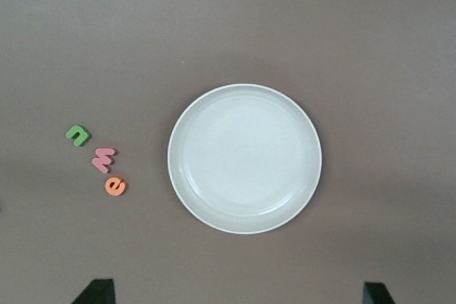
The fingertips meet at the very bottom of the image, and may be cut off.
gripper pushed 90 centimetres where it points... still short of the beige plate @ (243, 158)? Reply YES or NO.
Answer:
NO
